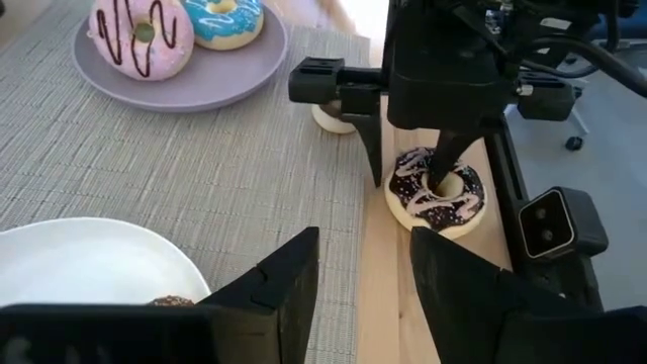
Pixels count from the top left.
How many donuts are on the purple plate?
Two donuts
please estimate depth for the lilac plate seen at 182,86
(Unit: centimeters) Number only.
31.0
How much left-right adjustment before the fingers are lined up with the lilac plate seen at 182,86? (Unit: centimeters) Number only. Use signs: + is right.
-14.8
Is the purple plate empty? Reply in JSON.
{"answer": "no"}
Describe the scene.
Two robot grippers are working over a wooden table partly covered by a grey woven mat. One reaches down to a donut with dark icing and pale drizzle, while other donuts sit on a purple plate. A white plate is at the lower left, partly hidden by the nearer gripper.
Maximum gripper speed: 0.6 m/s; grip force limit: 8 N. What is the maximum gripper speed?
The maximum gripper speed is 0.6 m/s.
